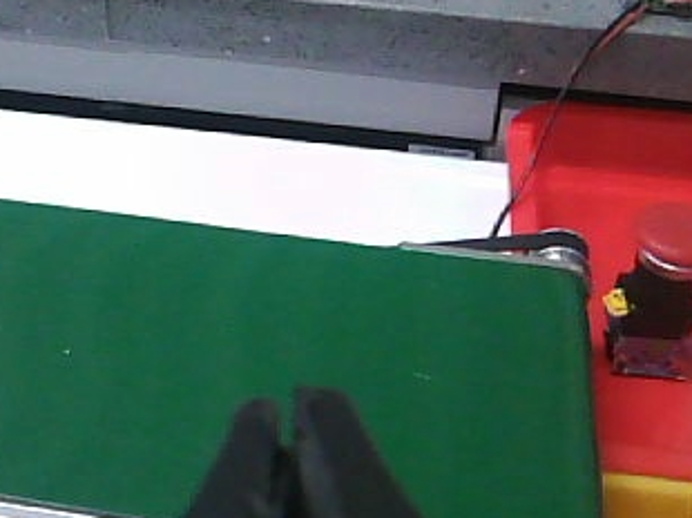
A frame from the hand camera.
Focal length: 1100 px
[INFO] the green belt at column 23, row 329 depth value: 41.1 centimeters
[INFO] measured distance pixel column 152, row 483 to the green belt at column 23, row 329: 8.8 centimeters
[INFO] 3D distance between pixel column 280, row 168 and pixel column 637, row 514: 27.9 centimeters
